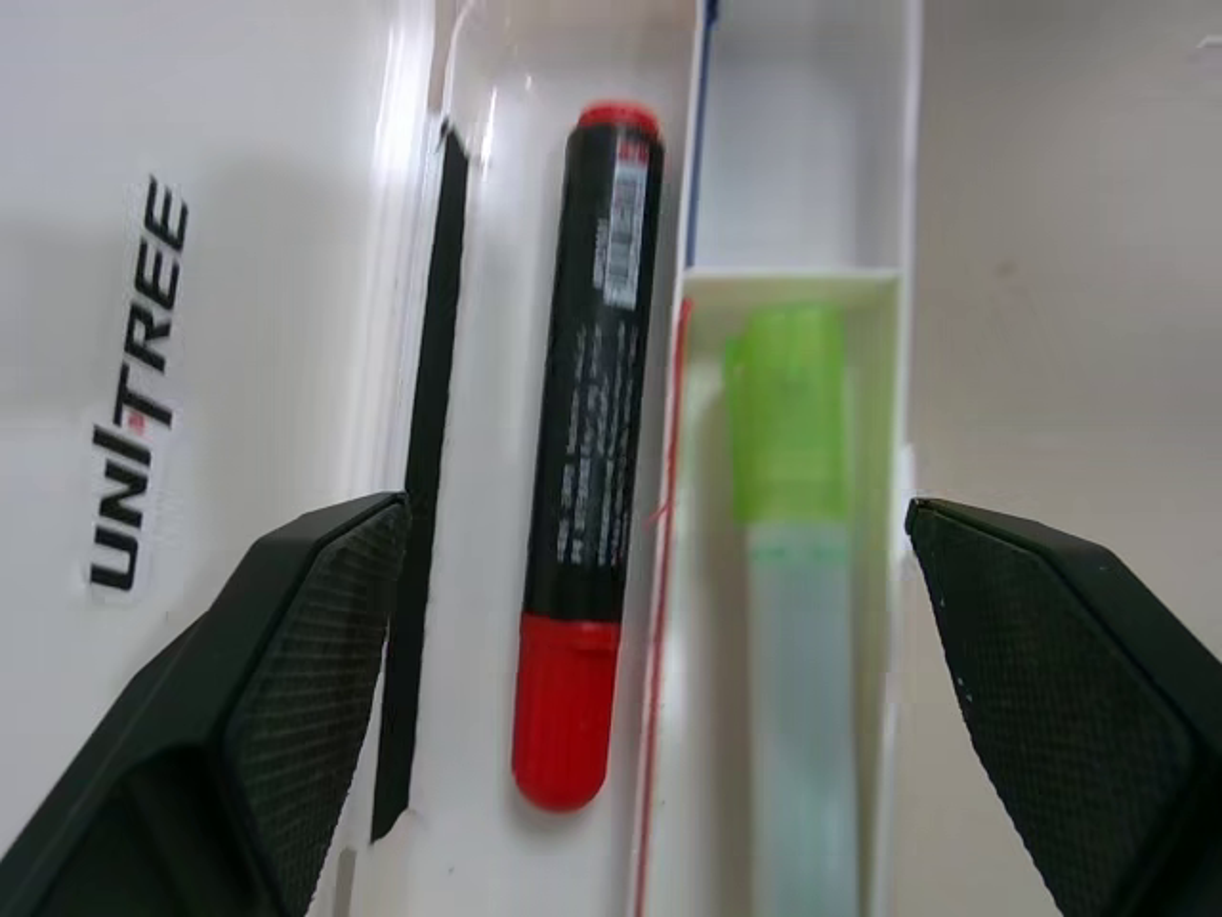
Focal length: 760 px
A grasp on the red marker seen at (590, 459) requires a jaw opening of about 1.8 cm.
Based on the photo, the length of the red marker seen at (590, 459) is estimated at 13.4 cm.
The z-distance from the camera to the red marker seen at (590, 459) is 13.9 cm.
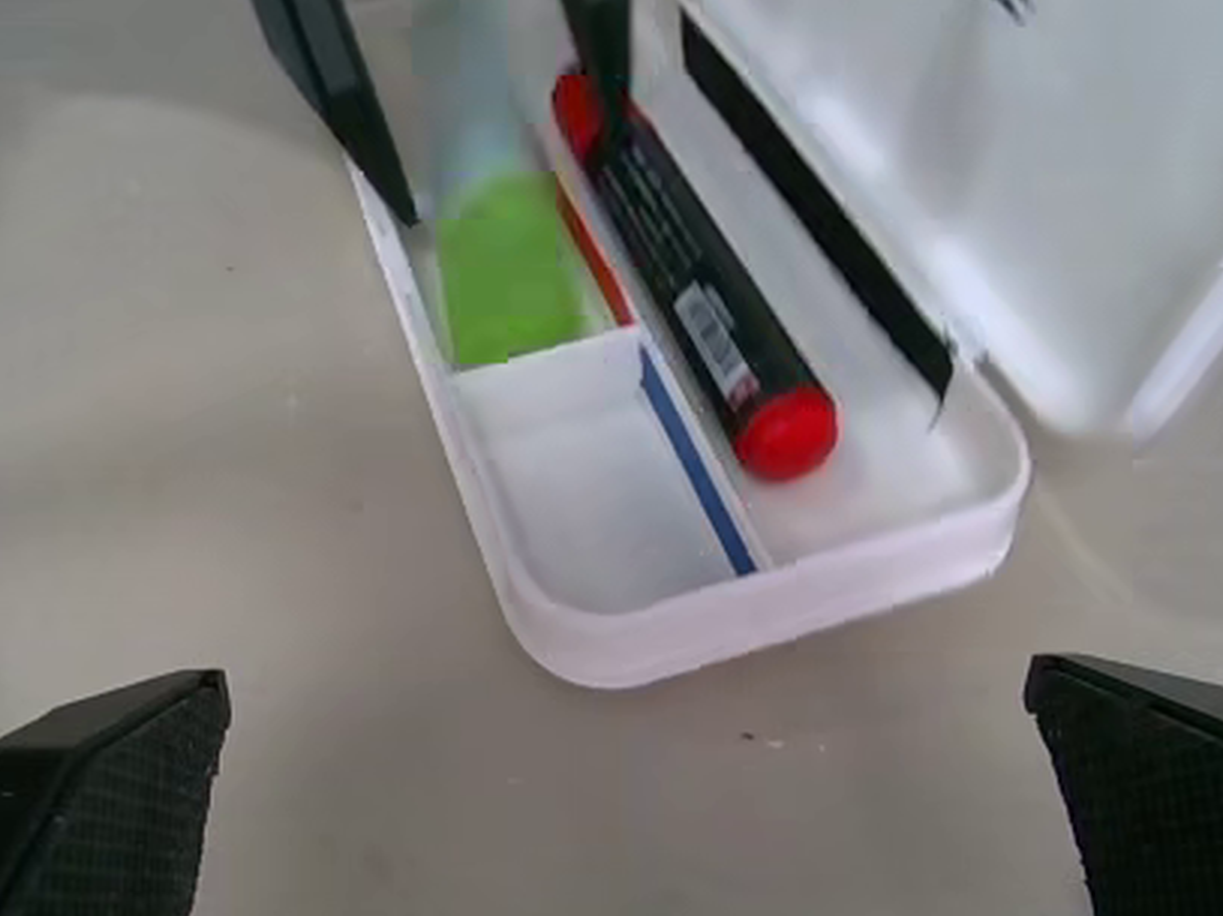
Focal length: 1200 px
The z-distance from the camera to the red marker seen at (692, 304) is 22.9 cm.
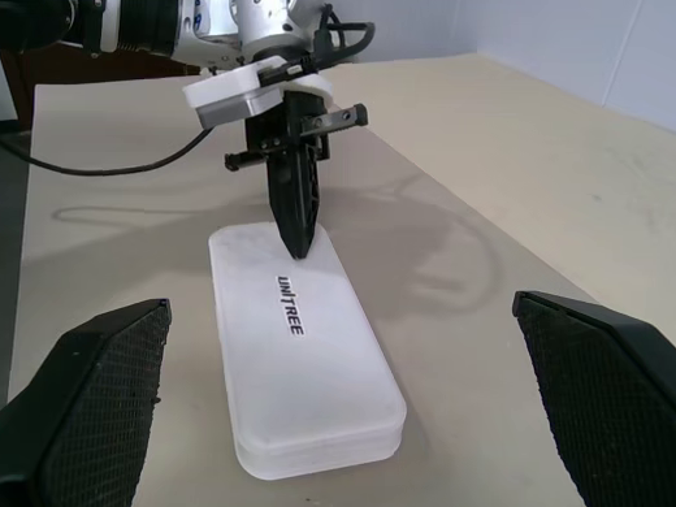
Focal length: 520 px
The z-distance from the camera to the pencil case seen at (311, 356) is 26.1 cm.
